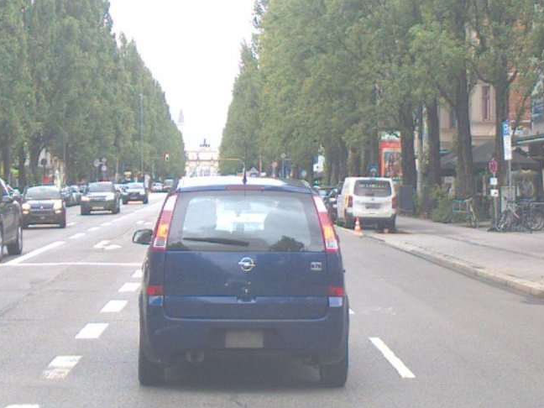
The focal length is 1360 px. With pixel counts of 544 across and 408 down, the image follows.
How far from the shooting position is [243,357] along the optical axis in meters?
9.91

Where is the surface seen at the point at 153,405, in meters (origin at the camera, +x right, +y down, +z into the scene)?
(-0.86, 1.39, 9.78)

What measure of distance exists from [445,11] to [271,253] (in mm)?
40119

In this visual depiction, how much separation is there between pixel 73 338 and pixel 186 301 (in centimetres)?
425

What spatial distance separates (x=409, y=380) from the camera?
1116 centimetres

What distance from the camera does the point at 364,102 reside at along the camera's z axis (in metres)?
73.1

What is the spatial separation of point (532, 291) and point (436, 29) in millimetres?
28546

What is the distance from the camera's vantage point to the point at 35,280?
21.7 metres

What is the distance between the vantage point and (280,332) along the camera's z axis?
9935 millimetres

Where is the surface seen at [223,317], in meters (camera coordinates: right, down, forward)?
(-0.35, 0.79, 9.94)

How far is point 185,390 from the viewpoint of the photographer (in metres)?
10.3

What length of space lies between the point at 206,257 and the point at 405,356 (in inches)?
132

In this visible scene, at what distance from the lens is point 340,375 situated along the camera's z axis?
10.3 m

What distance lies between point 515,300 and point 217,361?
10.2m

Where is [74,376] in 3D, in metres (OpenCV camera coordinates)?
(-1.62, 1.34, 11.09)

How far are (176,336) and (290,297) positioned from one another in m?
0.89

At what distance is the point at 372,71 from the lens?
6145 centimetres

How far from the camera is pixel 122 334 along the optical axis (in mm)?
14506
